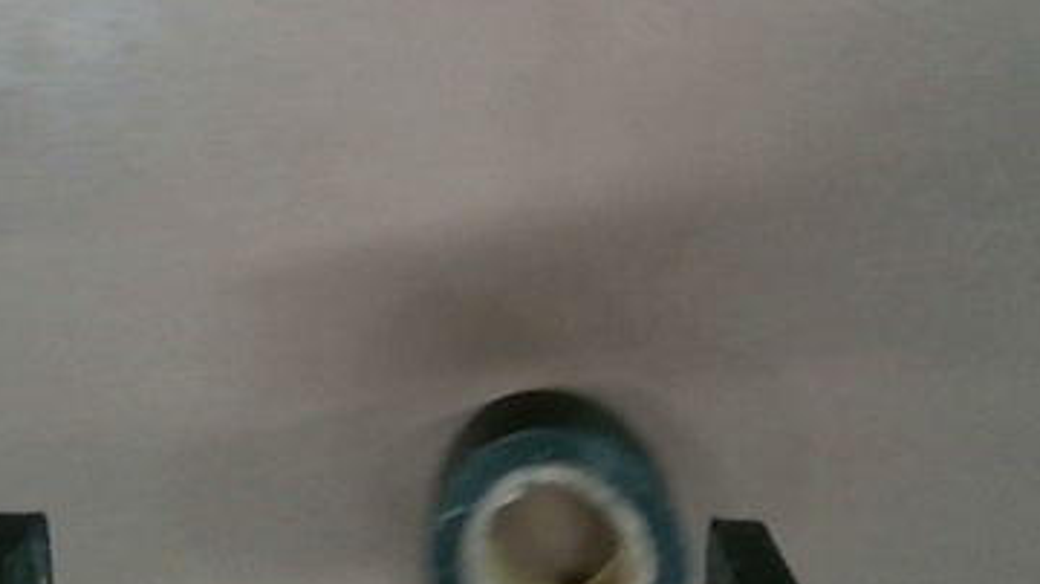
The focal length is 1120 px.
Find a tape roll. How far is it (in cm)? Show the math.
Pixel: (559, 559)
Endpoints: (431, 537), (680, 537)
Span in pixels = 680 - 431 = 249 px
Real span ~ 4.7 cm
Depth = focal length * real span / span in pixels = 1120 * 4.7 / 249 = 21.1 cm
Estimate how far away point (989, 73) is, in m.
0.204
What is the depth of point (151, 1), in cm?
20.7
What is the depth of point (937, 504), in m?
0.223
